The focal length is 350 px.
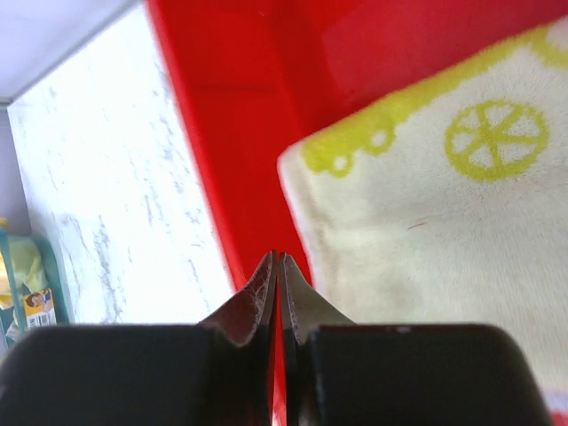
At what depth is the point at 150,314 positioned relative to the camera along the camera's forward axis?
44.6cm

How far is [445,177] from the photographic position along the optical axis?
0.14m

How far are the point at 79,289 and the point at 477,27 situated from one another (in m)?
0.70

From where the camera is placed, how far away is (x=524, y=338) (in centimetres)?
13.3

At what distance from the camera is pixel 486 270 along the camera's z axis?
13.9cm

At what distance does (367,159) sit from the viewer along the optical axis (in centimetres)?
16.1

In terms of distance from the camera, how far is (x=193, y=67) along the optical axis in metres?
0.19

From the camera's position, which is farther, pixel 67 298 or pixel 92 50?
pixel 67 298

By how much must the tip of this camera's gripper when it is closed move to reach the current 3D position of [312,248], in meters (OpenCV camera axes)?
(0.018, -0.003, 0.035)

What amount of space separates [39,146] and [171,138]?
46.5cm

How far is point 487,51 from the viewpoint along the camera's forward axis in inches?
5.11

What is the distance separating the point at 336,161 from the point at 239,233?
0.204 feet

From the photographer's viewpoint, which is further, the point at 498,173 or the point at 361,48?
the point at 361,48

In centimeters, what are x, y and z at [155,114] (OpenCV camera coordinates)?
(-13.0, -10.2, 35.4)

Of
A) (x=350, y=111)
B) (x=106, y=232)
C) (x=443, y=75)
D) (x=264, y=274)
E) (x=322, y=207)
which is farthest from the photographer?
(x=106, y=232)

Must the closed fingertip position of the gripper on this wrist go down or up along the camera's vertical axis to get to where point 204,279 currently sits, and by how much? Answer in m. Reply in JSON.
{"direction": "down", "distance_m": 0.044}

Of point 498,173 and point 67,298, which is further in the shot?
point 67,298

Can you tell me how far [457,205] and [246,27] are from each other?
169 millimetres

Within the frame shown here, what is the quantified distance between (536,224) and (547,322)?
0.124ft

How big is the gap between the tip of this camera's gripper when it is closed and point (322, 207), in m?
0.05

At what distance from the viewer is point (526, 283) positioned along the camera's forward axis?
131 millimetres

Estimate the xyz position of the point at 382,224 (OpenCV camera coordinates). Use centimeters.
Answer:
(4.7, 0.5, 16.4)

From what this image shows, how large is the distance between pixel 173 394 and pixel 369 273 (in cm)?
15.2

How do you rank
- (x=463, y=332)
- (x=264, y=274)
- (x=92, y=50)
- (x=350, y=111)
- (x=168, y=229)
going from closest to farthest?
(x=463, y=332), (x=264, y=274), (x=350, y=111), (x=168, y=229), (x=92, y=50)

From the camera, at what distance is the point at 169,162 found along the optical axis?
35.3cm

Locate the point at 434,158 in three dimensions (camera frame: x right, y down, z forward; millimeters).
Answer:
(63, -23, 143)

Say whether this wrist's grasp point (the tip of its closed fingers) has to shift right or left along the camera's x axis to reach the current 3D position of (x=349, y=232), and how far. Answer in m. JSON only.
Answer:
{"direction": "right", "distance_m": 0.036}
